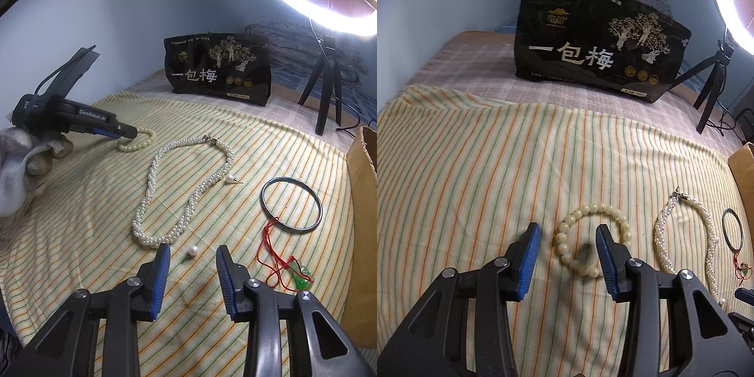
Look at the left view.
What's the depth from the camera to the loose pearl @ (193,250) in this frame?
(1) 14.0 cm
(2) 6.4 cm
(1) 14.0 cm

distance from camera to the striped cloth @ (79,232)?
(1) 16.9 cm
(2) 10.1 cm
(1) 16.9 cm

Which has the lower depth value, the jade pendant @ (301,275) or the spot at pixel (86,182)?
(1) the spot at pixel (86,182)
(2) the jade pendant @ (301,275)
(2) the jade pendant @ (301,275)

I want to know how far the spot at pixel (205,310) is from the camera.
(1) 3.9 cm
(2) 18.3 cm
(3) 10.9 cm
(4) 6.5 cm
(3) 10.9 cm

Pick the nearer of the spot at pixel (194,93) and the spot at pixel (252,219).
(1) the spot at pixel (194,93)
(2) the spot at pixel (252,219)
(2) the spot at pixel (252,219)

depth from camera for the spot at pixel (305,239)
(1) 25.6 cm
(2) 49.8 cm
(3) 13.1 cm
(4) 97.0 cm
(3) 13.1 cm

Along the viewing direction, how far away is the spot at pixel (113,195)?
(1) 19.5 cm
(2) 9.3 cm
(1) 19.5 cm

